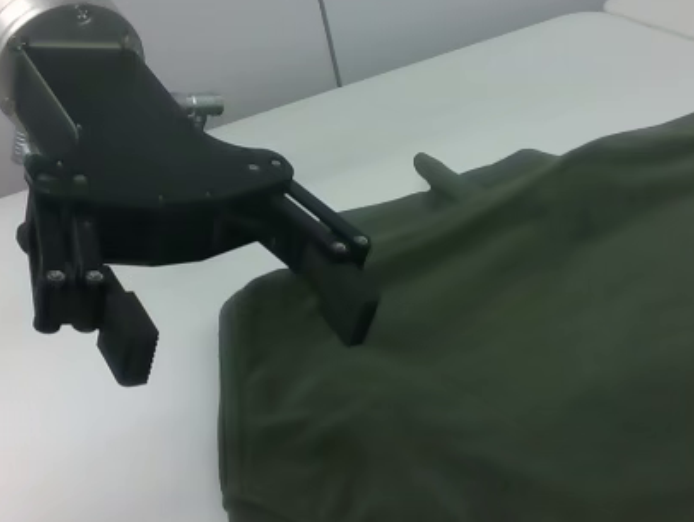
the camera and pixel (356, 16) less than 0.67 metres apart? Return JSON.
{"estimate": false}
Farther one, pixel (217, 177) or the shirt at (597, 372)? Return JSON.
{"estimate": "shirt at (597, 372)"}
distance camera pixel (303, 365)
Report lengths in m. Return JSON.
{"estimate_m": 0.468}
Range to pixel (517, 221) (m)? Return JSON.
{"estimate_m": 0.539}
